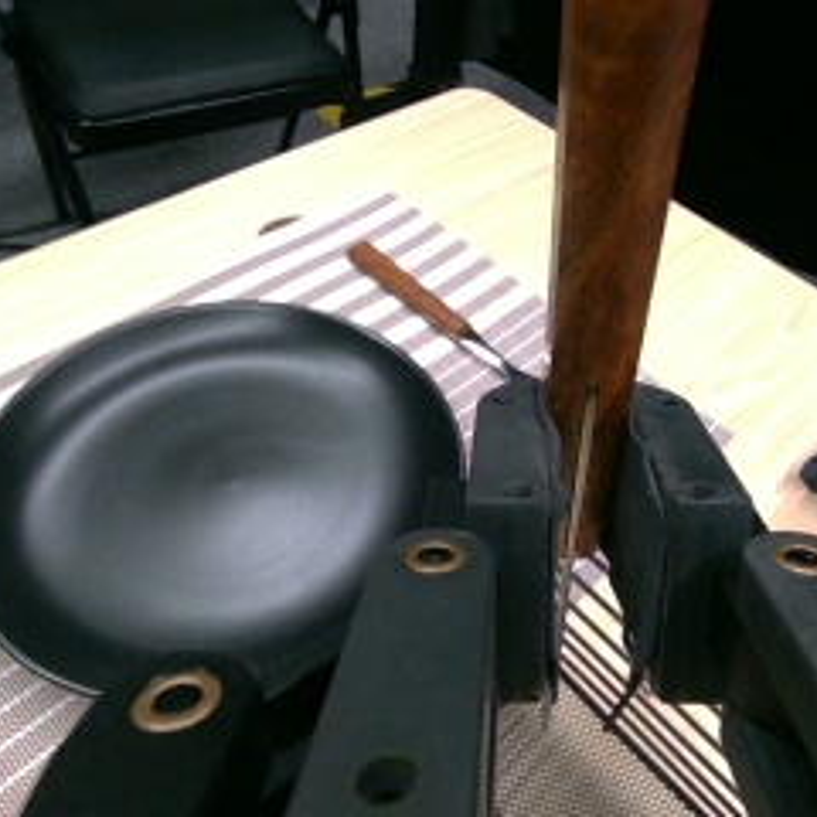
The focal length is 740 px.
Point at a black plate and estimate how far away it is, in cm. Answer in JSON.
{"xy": [199, 468], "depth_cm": 34.6}
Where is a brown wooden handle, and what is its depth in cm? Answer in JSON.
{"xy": [369, 260], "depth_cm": 45.3}
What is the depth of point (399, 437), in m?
0.364
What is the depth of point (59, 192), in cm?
130.2
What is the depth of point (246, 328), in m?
0.385
